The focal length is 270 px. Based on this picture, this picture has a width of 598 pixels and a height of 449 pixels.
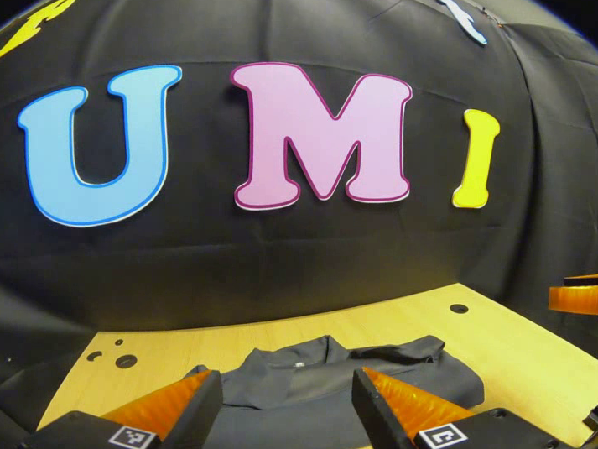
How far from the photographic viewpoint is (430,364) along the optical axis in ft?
1.293

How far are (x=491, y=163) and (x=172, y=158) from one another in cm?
75.1

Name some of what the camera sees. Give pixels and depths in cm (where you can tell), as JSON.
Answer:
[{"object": "dark grey collared garment", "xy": [303, 404], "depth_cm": 34.2}, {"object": "wooden table", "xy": [520, 358]}]

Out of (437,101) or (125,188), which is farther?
(437,101)

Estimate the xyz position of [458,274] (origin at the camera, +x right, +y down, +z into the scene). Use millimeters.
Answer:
(498, 161, 715)

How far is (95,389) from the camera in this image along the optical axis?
1.026ft

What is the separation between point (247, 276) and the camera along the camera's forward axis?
0.544 meters

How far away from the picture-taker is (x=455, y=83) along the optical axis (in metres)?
0.484

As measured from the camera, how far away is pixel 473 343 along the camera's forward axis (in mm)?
452

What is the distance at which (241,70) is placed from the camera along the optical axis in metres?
0.393

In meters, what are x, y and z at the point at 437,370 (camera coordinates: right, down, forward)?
(0.263, 0.294, 0.377)

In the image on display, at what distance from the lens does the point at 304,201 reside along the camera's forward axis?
502 mm

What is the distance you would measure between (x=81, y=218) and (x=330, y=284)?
22.10 inches

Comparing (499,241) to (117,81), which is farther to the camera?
(499,241)

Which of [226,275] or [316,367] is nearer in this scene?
[316,367]

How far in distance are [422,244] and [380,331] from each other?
0.259 m

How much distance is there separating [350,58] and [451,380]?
705mm

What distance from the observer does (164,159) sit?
0.410 metres
